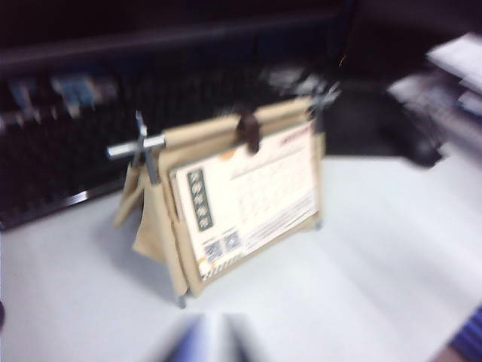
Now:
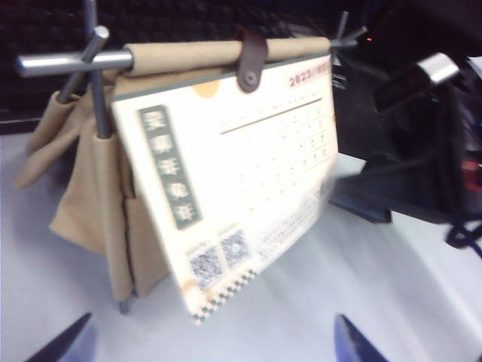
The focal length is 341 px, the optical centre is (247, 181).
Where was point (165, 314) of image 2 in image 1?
[212, 304]
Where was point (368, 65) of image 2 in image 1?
[351, 81]
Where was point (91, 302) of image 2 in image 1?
[161, 304]
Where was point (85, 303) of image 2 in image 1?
[157, 305]
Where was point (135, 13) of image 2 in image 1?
[150, 103]
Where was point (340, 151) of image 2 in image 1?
[334, 159]
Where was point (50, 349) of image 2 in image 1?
on the gripper
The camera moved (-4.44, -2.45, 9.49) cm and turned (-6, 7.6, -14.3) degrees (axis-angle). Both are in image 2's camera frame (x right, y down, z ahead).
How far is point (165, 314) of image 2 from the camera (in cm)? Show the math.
In image 1: (212, 304)
Lens distortion: small
Without the rotation = (212, 304) rotated by (6, -7.6, 14.3) degrees = (142, 250)
Shift in y = 250 - 314 = -64 px
Pixels from centre = 250 - 181 = 69 px
Depth = (focal length * move down - pixels from centre * move ahead) / shift = (341 * (-2.45) - 69 * 9.49) / (-64) = (-835.45 - 654.81) / (-64) = -1490.26 / (-64) = 23.3 cm
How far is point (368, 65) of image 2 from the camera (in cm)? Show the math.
In image 1: (351, 81)
Lens distortion: small
Without the rotation = (351, 81) rotated by (6, -7.6, 14.3) degrees = (332, 69)
Shift in x = 332 - 368 = -36 px
Pixels from centre = 332 - 247 = 85 px
Depth = (focal length * move right - pixels from centre * move ahead) / shift = (341 * (-4.44) - 85 * 9.49) / (-36) = (-1514.04 - 806.65) / (-36) = -2320.69 / (-36) = 64.5 cm
